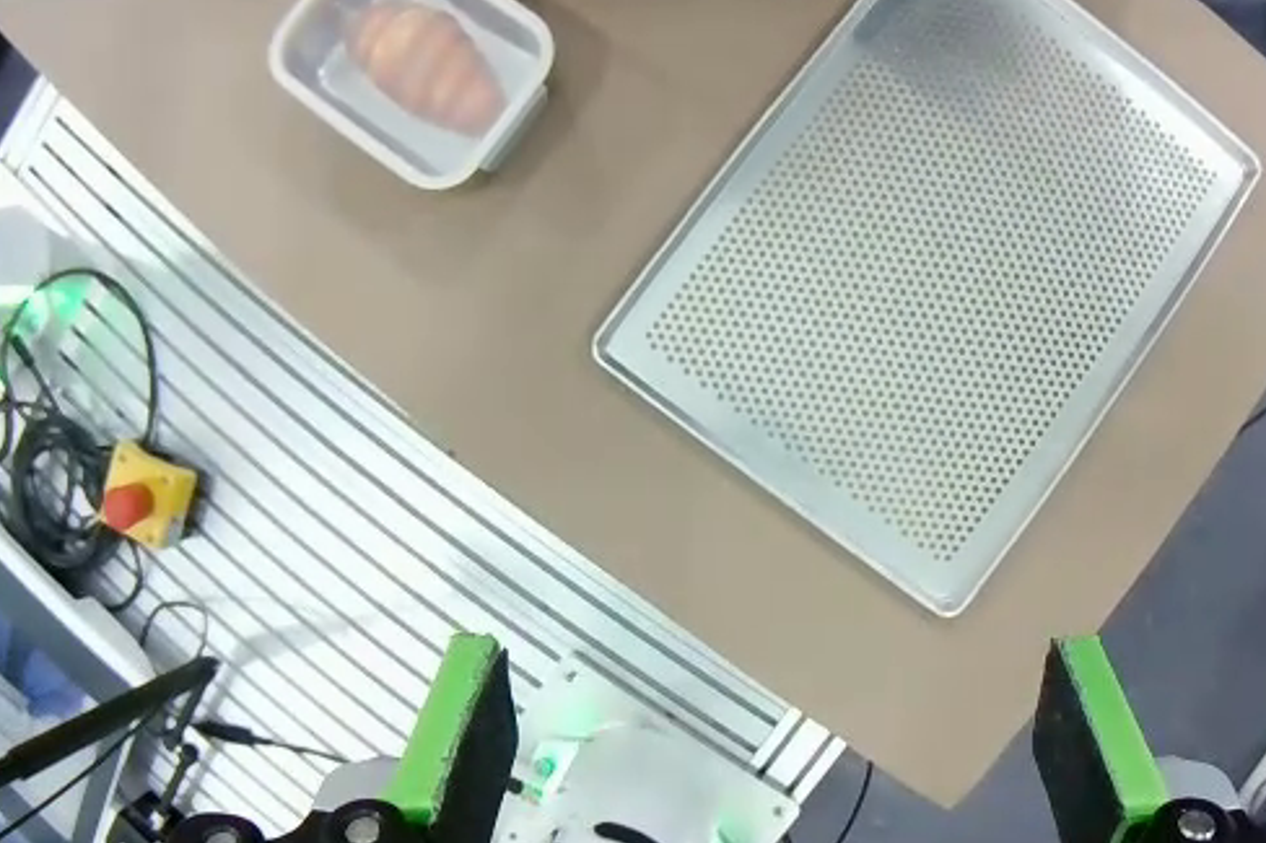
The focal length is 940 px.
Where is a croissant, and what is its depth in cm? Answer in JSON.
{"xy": [416, 50], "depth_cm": 57.3}
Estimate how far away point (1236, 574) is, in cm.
149.4
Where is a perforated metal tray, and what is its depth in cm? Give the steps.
Position in the image: (906, 299)
Edge pixels: (757, 123), (1116, 393)
Apparent size = √((1116 - 757)² + (393 - 123)²) = 449 px
Actual size ≈ 30.9 cm
Distance from the camera = focal length · actual size / apparent size = 940 · 30.9 / 449 = 64.7 cm
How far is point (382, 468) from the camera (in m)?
0.760
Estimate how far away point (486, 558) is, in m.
0.764
